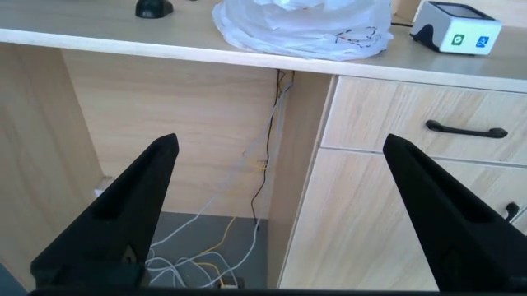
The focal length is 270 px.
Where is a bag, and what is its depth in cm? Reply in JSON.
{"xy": [305, 25], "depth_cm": 31.6}
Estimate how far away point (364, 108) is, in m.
0.404
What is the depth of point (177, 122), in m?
0.950
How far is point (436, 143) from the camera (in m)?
0.444
